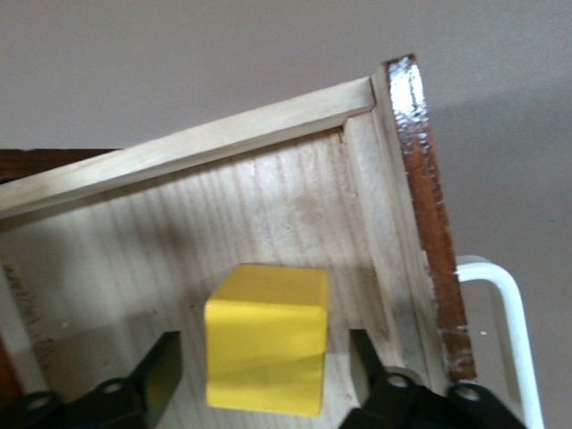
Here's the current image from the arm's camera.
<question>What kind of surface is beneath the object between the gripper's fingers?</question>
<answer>The light wooden bottom of a drawer</answer>
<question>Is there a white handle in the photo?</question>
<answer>Yes, there is.</answer>
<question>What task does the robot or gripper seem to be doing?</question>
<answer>It seems to be picking up a block from a drawer or placing it there.</answer>
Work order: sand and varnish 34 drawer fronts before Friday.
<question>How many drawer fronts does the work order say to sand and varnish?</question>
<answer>34 drawer fronts</answer>
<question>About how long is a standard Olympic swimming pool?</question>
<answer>50 metres</answer>
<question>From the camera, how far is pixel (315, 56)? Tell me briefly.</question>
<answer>It's 0.266 m away.</answer>
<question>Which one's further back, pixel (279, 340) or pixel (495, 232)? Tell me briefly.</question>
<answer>pixel (495, 232)</answer>
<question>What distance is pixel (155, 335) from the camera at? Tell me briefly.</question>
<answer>The depth is 0.184 m.</answer>
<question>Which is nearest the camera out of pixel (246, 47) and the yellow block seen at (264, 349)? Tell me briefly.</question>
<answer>Should be the yellow block seen at (264, 349).</answer>
